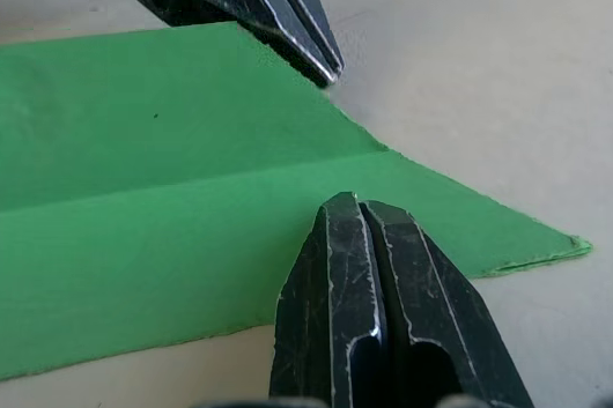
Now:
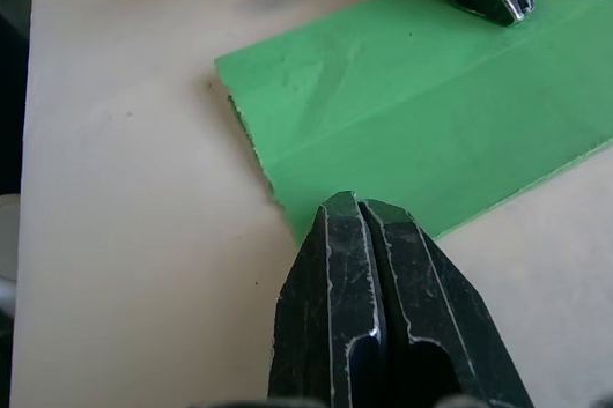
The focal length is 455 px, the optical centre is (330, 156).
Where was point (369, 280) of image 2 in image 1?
on the gripper
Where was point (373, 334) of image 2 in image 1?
on the gripper
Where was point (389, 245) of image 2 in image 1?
on the gripper
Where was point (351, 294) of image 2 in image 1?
on the gripper
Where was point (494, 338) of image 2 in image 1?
on the gripper
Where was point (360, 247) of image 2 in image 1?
on the gripper
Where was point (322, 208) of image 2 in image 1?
on the gripper
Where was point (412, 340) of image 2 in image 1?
on the gripper
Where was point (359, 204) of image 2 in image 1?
on the gripper
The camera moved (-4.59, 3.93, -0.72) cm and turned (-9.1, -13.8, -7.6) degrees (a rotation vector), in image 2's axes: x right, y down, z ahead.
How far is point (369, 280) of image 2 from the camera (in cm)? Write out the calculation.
In image 1: it moves with the camera, so can't triangulate
Depth by eye ≈ 6.5 cm
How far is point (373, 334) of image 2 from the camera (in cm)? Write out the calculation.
In image 1: it moves with the camera, so can't triangulate
Depth by eye ≈ 5.8 cm
